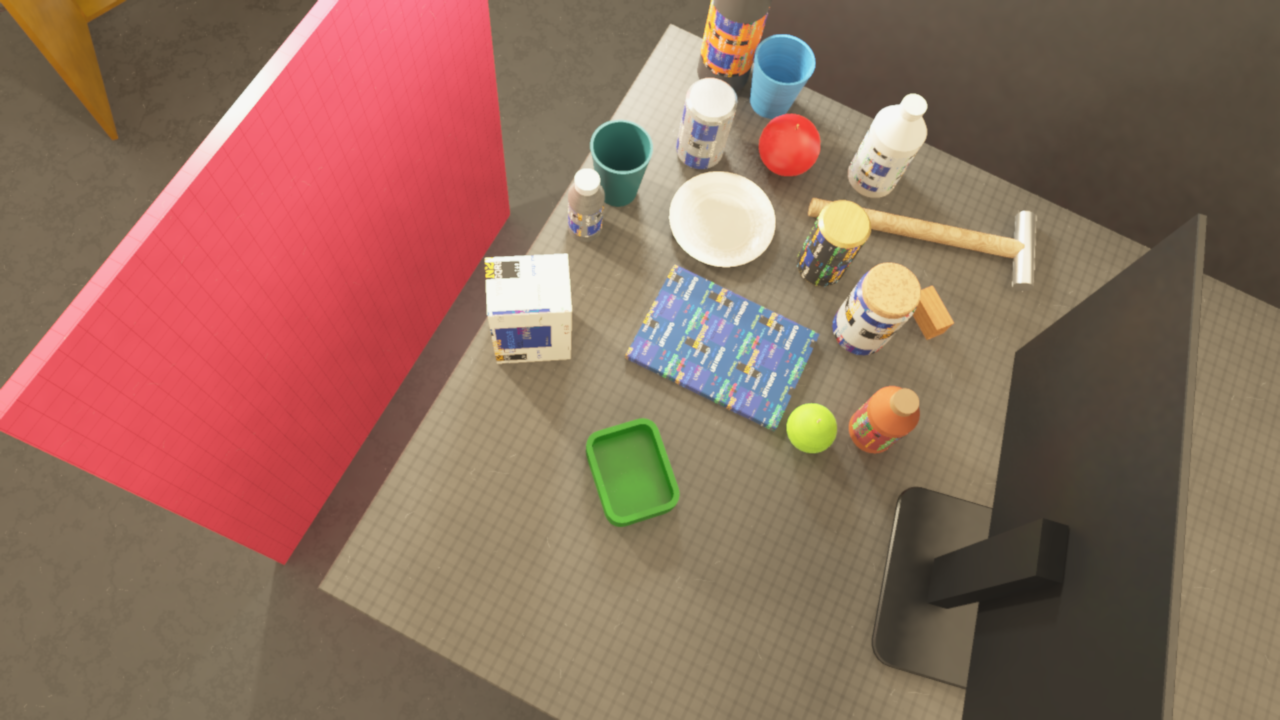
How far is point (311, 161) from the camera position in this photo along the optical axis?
4.168 ft

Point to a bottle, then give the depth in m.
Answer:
(885, 419), 1.083 m

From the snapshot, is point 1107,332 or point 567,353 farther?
point 567,353

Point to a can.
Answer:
(833,243)

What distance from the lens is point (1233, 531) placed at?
3.849 feet

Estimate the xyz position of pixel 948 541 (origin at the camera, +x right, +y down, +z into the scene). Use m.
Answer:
(0.376, 0.221, 1.129)

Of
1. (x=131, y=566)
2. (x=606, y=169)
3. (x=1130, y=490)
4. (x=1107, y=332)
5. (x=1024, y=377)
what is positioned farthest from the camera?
(x=131, y=566)

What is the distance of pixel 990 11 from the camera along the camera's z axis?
1.382 m

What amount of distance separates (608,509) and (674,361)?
0.211 m

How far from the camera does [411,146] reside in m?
1.545

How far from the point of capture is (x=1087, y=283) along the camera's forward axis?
1279mm

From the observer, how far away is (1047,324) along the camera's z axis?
125.2 cm

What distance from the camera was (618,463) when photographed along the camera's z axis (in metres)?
1.137

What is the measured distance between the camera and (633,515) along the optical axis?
1090 millimetres

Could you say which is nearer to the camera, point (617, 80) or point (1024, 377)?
point (1024, 377)

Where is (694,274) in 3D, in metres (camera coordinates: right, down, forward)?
(0.072, -0.113, 1.222)

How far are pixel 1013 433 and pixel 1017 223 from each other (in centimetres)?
36.4

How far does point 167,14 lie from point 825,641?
2.256 m

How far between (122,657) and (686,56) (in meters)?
1.582
